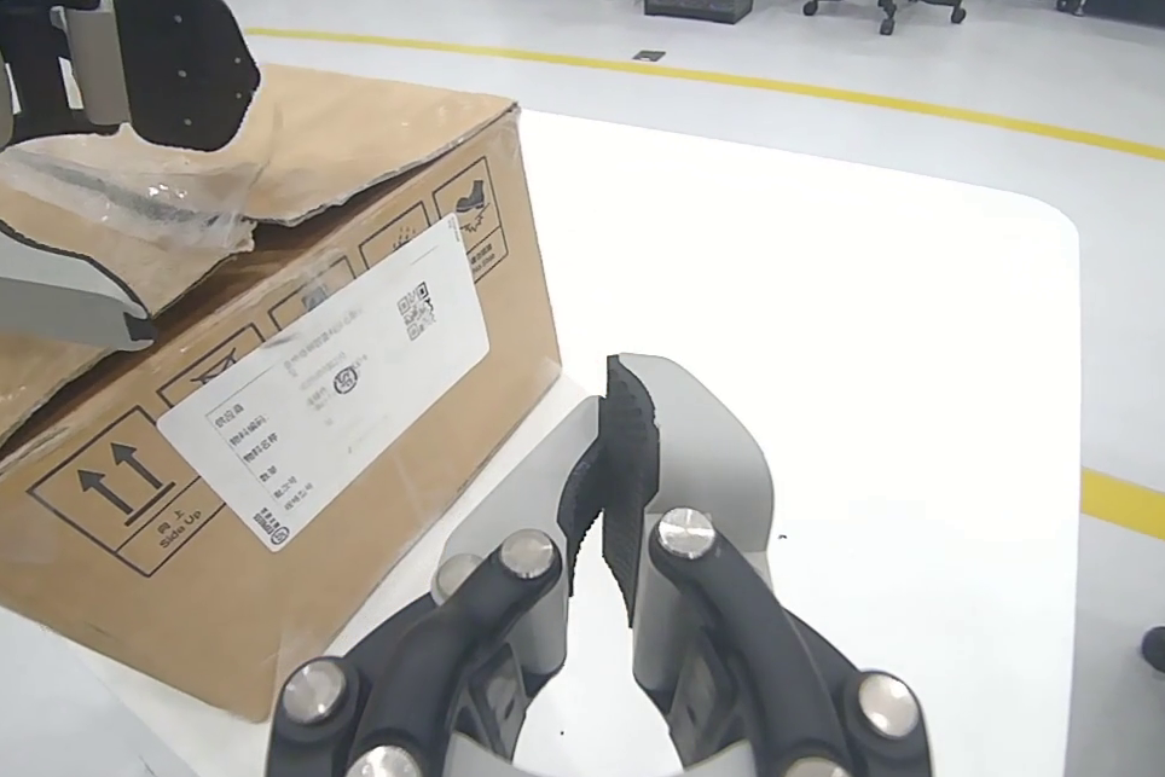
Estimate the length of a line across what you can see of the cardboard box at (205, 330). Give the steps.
True size: about 18.7 cm
Opposite edges: (74, 217), (430, 523)
Size in pixels = sqrt((430 - 74)^2 + (523 - 217)^2) = 469 px
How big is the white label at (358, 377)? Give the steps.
True size: about 12.6 cm
Opposite edges: (213, 488), (474, 291)
Size in pixels = sqrt((474 - 213)^2 + (488 - 291)^2) = 327 px
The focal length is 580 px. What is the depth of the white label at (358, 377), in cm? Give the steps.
Depth = focal length * true size / size in pixels = 580 * 12.6 / 327 = 22.3 cm
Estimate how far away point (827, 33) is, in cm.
244.1
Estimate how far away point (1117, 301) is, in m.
1.279
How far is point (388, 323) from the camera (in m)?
0.226
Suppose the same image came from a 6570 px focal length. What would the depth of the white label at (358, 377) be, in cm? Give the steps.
Depth = focal length * true size / size in pixels = 6570 * 12.6 / 327 = 253.2 cm
